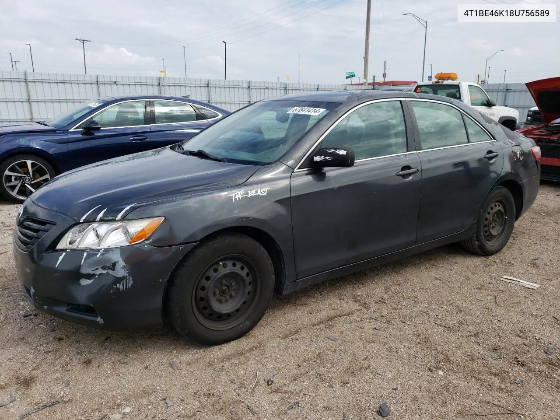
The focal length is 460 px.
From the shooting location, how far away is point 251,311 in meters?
3.06

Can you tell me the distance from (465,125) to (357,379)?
276cm

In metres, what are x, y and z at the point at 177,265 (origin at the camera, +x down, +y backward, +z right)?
(0.33, -2.70, -0.60)

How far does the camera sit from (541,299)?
3725 mm

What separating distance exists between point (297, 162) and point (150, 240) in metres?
1.14

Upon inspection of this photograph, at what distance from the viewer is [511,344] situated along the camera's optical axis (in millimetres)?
3037

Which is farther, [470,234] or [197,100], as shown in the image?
[197,100]

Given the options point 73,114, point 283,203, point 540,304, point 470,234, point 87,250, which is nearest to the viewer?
point 87,250

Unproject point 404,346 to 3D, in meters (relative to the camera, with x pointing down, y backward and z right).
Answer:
(0.90, -3.00, 0.82)

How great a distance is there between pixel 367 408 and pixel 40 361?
6.47 ft

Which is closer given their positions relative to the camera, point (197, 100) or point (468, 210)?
point (468, 210)

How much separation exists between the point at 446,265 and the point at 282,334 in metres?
2.09

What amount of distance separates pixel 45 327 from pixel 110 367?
769 mm

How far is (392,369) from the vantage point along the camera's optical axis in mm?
2748

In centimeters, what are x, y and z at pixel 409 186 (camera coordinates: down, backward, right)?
(-19, -370, 105)

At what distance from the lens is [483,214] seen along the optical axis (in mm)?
4398

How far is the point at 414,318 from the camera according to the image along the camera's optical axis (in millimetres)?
3391

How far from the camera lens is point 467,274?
423cm

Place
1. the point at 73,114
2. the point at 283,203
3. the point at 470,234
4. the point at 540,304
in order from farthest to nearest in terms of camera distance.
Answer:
1. the point at 73,114
2. the point at 470,234
3. the point at 540,304
4. the point at 283,203

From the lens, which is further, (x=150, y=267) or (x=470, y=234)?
(x=470, y=234)

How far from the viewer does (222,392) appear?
2.53 m

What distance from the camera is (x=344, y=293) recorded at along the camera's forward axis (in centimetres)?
380

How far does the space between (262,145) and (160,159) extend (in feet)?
2.71
